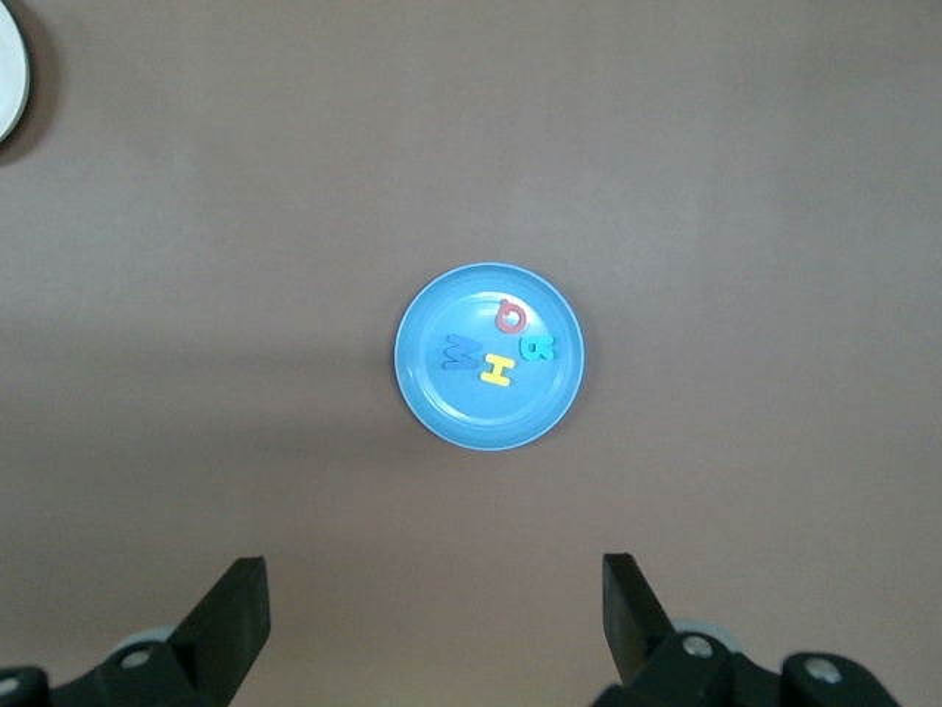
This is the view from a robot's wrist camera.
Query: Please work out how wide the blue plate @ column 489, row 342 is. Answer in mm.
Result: Around 197 millimetres, I'd say.
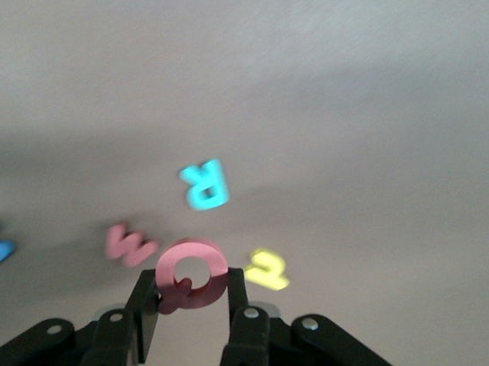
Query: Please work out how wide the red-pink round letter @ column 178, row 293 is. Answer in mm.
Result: Around 31 millimetres, I'd say.
